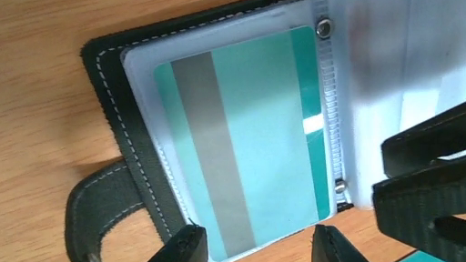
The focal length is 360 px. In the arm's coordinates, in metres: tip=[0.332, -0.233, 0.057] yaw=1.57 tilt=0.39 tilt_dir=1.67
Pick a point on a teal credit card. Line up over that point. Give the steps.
Teal credit card: at (240, 102)
Going straight down, the gripper lands at: (219, 172)
Offset right in the picture ≈ 0.009 m
Offset up in the picture ≈ 0.026 m
Picture right, in the arm's axes = (cos(yaw), sin(yaw)) = (cos(1.57), sin(1.57)) = (0.001, 1.000)
Picture up, in the arm's axes = (-sin(yaw), cos(yaw)) = (-1.000, 0.001)
Move = offset right × picture right + offset up × picture up = 0.009 × (0.001, 1.000) + 0.026 × (-1.000, 0.001) = (-0.026, 0.009) m
New position = tip + move = (0.332, -0.233) + (-0.026, 0.009) = (0.306, -0.224) m
Distance to move = √((-0.026)² + 0.009²) = 0.028 m
Lined up already (within 0.02 m)? 0.028 ≥ 0.02, so no
